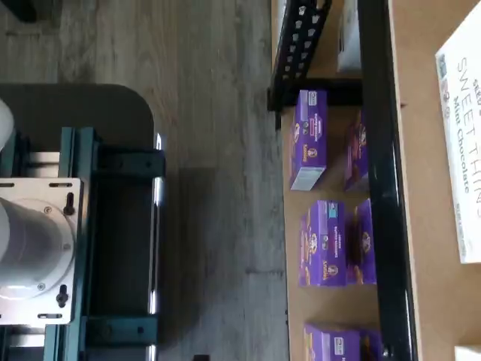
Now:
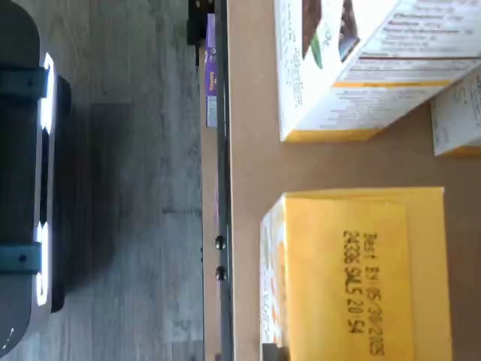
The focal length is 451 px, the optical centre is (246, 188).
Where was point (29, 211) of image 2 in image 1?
[144, 283]
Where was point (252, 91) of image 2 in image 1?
[429, 217]
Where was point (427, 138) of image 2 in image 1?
out of view
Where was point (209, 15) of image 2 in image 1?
[301, 91]
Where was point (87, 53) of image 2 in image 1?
[176, 121]
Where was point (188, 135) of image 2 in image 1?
[269, 197]
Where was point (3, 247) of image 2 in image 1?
[123, 319]
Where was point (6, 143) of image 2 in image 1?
[124, 218]
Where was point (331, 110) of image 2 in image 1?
out of view
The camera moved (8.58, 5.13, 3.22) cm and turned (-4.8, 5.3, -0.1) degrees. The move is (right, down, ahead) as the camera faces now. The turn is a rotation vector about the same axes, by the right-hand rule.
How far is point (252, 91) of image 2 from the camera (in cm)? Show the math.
In image 1: (429, 217)
Lens distortion: small
Corrected for the turn = (429, 217) rotated by (4.8, -5.3, 0.1) degrees = (382, 179)
Parallax in x = 382 - 252 = 130 px
Pixels from centre = 382 - 246 = 136 px
Depth = (focal length · move right - pixels from centre · move ahead) / parallax = (451 · 8.58 - 136 · 3.22) / 130 = (3869.58 - 437.92) / 130 = 3431.66 / 130 = 26.4 cm
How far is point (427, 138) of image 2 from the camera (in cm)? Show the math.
In image 1: out of view, so can't triangulate
Depth ≈ 27.7 cm
